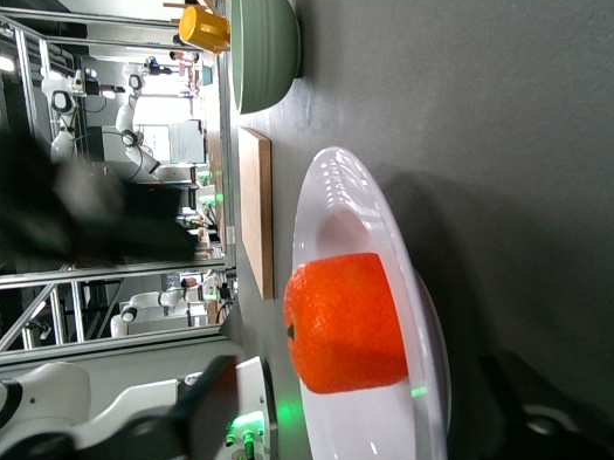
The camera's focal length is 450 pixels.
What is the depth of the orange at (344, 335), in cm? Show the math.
True size ≈ 5.5 cm
Opposite edges: (331, 258), (354, 390)
Size in pixels = √((354 − 331)² + (390 − 258)²) = 134 px
Depth = focal length × true size ÷ size in pixels = 450 × 5.5 ÷ 134 = 18.5 cm
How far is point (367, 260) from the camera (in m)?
0.191
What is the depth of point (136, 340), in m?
1.335
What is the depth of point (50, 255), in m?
0.223
